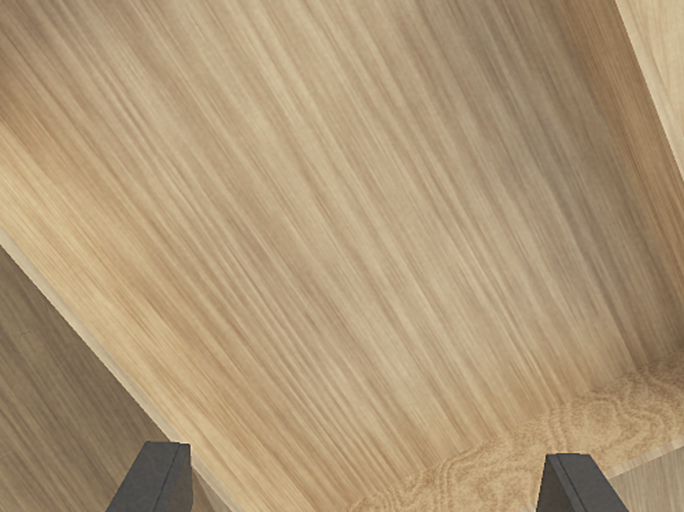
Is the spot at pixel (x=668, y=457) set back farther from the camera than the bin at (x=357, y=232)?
Yes
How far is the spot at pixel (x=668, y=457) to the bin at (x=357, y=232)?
I'd say 22.0 centimetres.
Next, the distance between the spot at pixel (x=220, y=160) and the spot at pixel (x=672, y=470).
About 29.6 centimetres, straight-line.
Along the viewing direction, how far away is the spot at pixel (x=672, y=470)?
33.5 centimetres or so.
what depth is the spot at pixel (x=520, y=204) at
27.1 centimetres from the camera.
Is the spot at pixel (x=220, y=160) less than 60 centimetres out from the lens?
Yes
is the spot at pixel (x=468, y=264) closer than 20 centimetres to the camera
No
